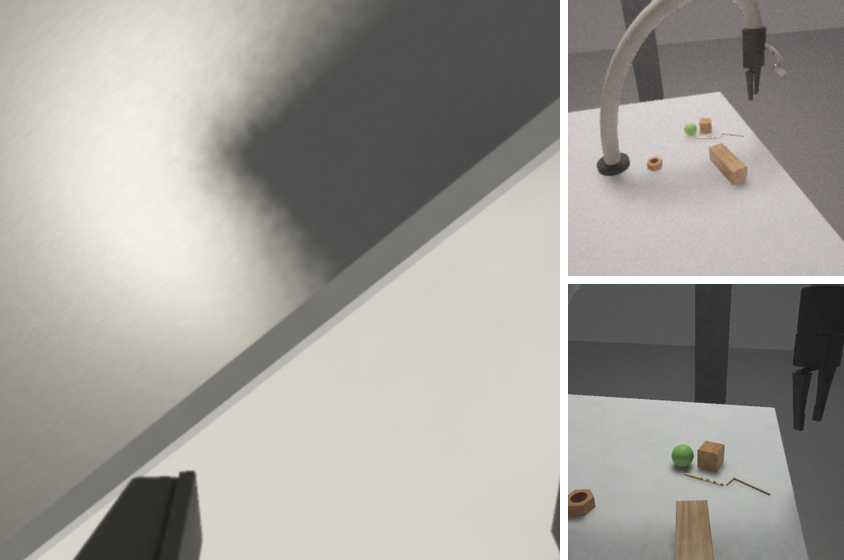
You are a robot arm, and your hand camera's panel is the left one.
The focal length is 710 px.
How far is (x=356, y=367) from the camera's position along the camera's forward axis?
21.4 centimetres

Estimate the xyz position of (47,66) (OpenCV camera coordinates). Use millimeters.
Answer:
(-244, -225, 767)

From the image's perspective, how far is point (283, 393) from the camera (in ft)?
0.716

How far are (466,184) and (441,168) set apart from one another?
24.02 inches

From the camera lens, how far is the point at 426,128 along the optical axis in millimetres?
783

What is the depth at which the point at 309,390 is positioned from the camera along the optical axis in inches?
8.57

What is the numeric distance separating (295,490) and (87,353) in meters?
0.709

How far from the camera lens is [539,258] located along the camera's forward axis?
0.200 meters

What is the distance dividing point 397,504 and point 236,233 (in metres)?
0.620

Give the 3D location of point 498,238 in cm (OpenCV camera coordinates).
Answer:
(6.1, -1.2, 19.8)

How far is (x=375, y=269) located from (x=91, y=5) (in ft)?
2.087

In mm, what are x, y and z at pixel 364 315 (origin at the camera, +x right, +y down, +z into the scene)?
(25, 11, 208)

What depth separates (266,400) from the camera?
0.219 meters

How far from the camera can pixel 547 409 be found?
219 millimetres

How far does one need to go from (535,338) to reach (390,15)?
0.606 m

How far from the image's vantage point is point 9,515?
99.6cm

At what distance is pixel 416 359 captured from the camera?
21.3 centimetres
